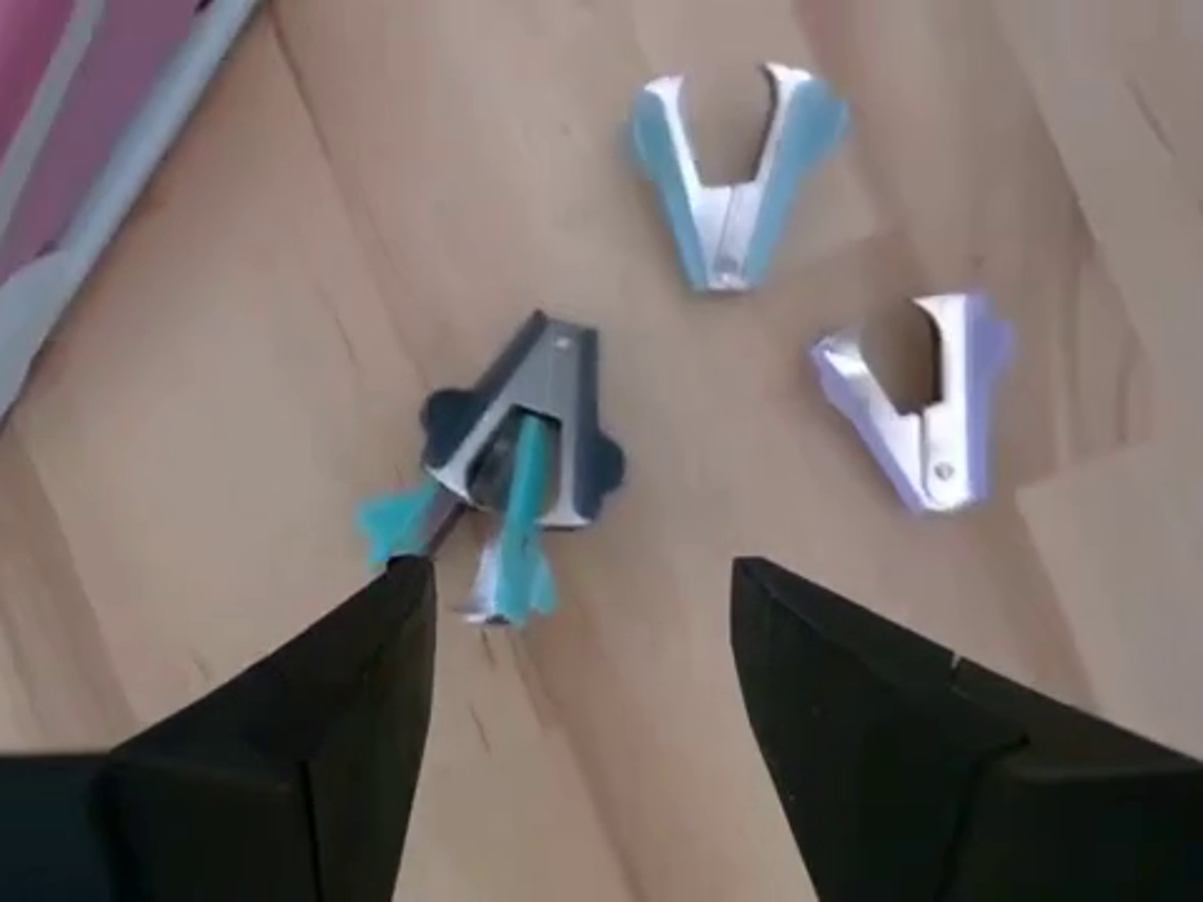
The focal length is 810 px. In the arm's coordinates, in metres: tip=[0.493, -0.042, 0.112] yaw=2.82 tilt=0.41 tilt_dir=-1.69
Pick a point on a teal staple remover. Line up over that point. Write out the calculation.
Teal staple remover: pixel (522, 462)
Spot straight below the gripper: (590, 549)
Gap right in the picture ≈ -0.016 m
Gap up in the picture ≈ 0.023 m
Picture right, in the arm's axes = (cos(yaw), sin(yaw)) = (cos(2.82), sin(2.82)) = (-0.949, 0.316)
Picture up, in the arm's axes = (-sin(yaw), cos(yaw)) = (-0.316, -0.949)
Move = gap right × picture right + gap up × picture up = -0.016 × (-0.949, 0.316) + 0.023 × (-0.316, -0.949) = (0.008, -0.027) m
New position = tip + move = (0.493, -0.042) + (0.008, -0.027) = (0.501, -0.069) m
Distance to move = √(0.008² + (-0.027)²) = 0.028 m
Lined up to begin with (within 0.02 m)? 0.028 ≥ 0.02, so no
